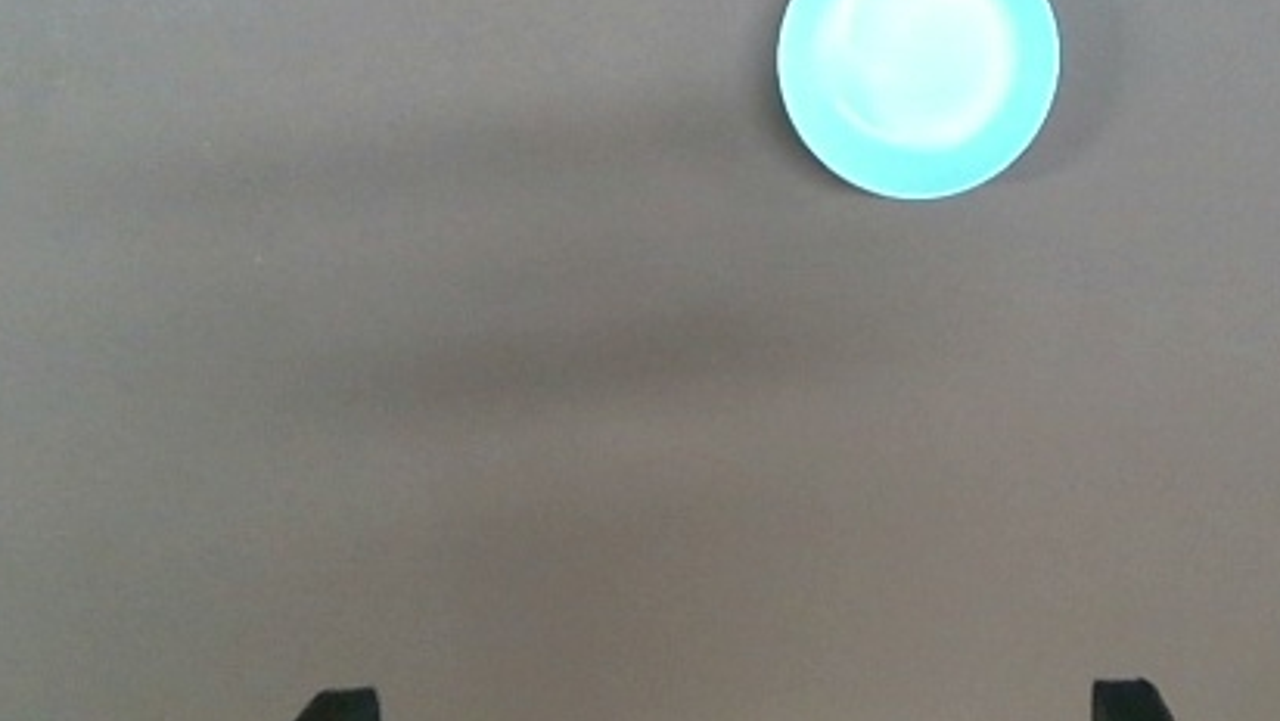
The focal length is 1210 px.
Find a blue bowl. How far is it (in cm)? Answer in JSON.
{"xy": [918, 45], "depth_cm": 54.9}
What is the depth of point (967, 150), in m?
0.552
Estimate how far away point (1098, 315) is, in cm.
58.4
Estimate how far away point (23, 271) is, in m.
0.613
